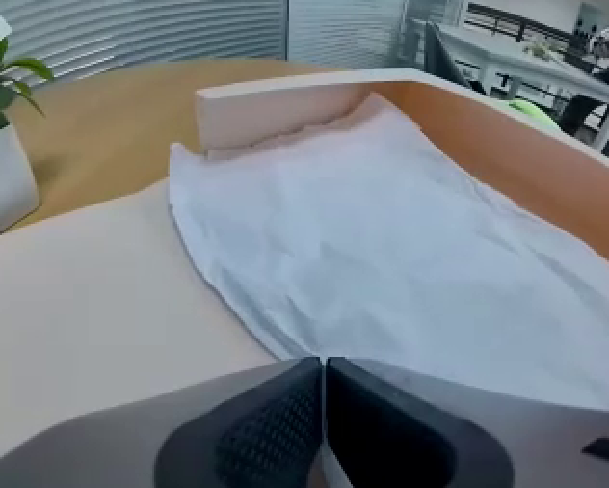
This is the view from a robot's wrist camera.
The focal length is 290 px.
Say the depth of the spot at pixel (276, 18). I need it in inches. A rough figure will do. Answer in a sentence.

From the lens, the spot at pixel (276, 18) is about 32 inches away.

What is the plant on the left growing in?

A white pot

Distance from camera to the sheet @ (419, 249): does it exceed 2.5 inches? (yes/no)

Yes.

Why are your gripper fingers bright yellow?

They aren't yellow; they're black.

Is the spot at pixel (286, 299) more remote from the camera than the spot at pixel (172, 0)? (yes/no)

No.

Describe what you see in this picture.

A wrinkled white cloth or sheet lies partly inside an open-sided box on a wooden table, with a potted plant to the left, window blinds behind, office furniture in the background and my black gripper fingers at the bottom.

